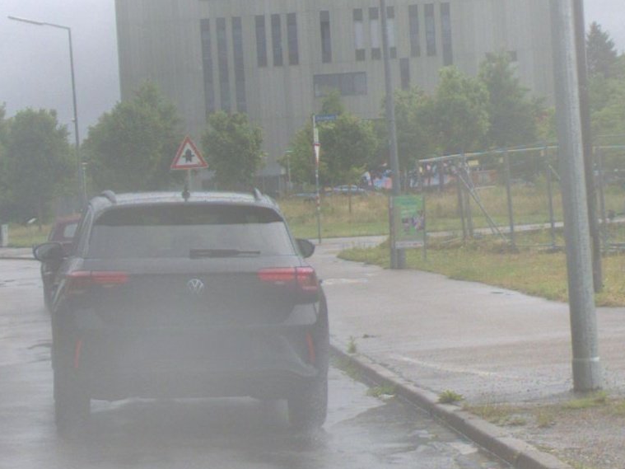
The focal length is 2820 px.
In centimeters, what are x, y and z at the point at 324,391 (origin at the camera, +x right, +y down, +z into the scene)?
(7, 96, 1728)

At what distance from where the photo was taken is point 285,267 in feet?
56.3

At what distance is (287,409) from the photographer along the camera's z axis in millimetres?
17240

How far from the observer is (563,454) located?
1482cm

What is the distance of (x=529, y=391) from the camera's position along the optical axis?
18.2m

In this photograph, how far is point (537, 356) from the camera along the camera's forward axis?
22480 mm

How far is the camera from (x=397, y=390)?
68.7 ft

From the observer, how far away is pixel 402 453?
1721cm

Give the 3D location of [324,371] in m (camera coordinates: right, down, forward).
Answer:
(0.08, 0.83, 17.25)

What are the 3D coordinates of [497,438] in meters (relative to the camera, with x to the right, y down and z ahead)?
(1.09, 1.19, 16.65)

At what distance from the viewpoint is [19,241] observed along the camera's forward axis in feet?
56.2

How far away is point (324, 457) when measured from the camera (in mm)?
17152
